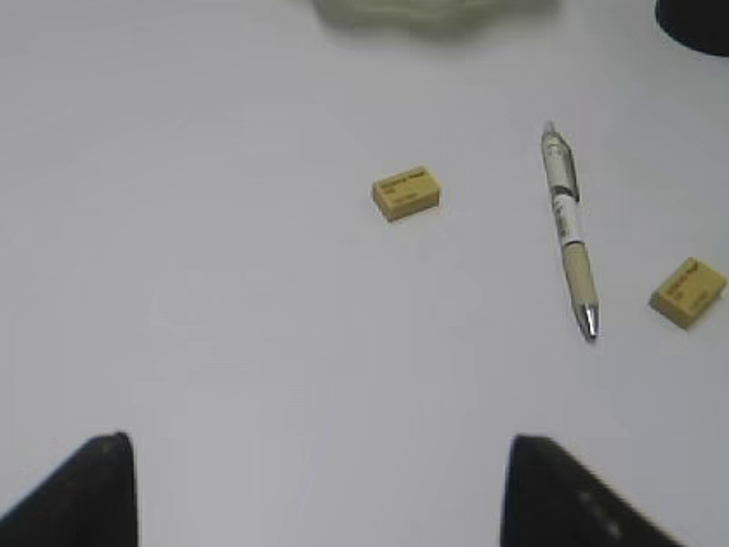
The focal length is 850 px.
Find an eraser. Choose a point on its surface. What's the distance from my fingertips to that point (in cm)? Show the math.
Where the fingertips would meet: at (314, 491), depth ~ 12.0 cm
Eraser: at (689, 290), depth ~ 41.2 cm
Ahead = object depth - fingertip depth = 41.2 - 12.0 = 29.2 cm
Right of the fingertips ~ 18.5 cm
Down from the fingertips ~ -2.0 cm
Straight-line distance = sqrt(ahead**2 + right**2 + down**2) = sqrt(29.2**2 + 18.5**2 + (-2.0)**2) = 34.6 cm
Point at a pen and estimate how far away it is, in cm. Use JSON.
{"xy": [554, 150], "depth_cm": 47.6}
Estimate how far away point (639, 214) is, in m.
0.457
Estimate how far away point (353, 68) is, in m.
0.537
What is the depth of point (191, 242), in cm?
45.0
